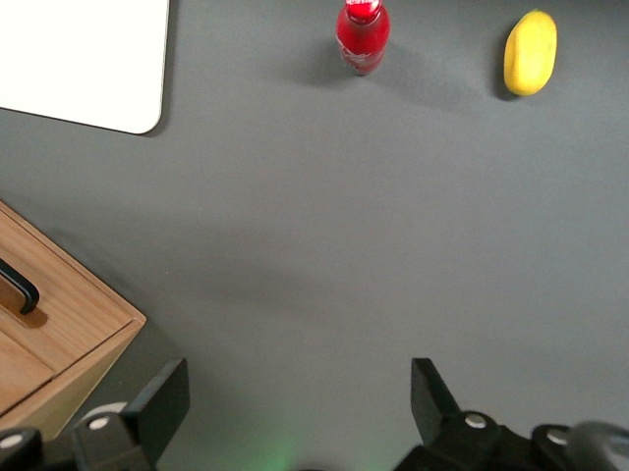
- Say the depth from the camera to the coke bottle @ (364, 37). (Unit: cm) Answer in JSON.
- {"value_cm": 33.0}
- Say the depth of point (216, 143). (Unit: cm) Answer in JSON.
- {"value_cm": 50.7}
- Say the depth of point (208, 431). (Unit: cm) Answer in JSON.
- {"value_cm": 62.1}
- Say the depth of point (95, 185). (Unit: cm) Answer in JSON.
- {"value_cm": 53.7}
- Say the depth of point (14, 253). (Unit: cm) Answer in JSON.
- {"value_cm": 49.9}
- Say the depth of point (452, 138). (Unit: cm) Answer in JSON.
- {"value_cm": 47.7}
